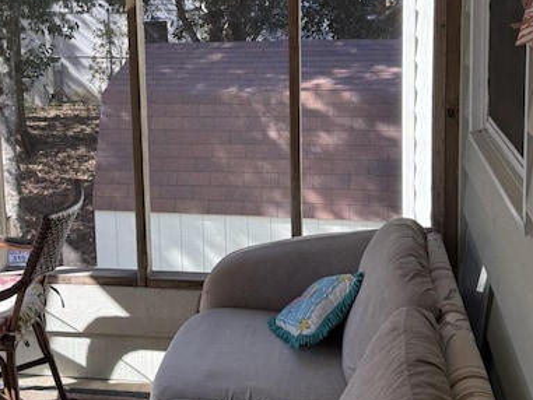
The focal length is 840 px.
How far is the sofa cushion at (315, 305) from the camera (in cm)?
273.4
